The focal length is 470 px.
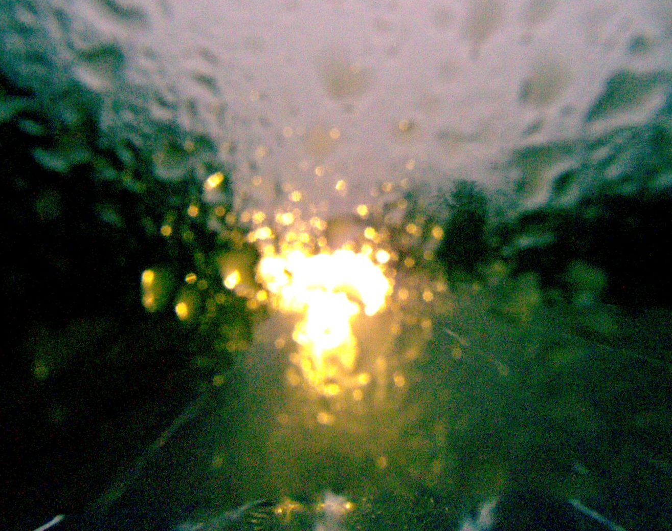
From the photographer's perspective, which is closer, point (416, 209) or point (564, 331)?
point (564, 331)

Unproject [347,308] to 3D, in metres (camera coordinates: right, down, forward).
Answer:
(0.06, 0.25, 2.76)

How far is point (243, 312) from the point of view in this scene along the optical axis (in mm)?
15137

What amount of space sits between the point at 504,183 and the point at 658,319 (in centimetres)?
4142

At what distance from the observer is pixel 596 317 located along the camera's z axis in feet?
37.0

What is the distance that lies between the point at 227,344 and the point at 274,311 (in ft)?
19.7

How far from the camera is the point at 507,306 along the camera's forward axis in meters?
14.4

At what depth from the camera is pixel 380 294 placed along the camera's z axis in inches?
809

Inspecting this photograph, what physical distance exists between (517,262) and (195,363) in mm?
24498

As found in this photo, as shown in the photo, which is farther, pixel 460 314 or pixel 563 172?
pixel 563 172

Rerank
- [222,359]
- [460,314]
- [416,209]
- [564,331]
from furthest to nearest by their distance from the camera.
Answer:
[416,209] → [460,314] → [564,331] → [222,359]

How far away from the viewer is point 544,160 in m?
45.6

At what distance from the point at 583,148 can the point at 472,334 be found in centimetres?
3398

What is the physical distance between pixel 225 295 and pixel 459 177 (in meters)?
47.2

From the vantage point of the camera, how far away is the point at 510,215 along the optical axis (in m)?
52.6

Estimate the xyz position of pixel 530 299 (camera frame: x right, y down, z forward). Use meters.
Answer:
(6.70, 1.19, 16.15)

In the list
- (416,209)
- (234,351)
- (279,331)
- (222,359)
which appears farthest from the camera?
(416,209)

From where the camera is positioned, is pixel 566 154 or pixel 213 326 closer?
pixel 213 326

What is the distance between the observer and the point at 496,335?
9450 mm

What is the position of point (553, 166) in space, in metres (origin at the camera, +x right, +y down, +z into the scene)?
(21.81, -9.95, 46.95)

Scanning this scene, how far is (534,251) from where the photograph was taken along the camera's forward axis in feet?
96.0

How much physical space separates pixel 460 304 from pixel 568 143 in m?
31.2

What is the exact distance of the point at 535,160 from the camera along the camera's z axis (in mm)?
47721
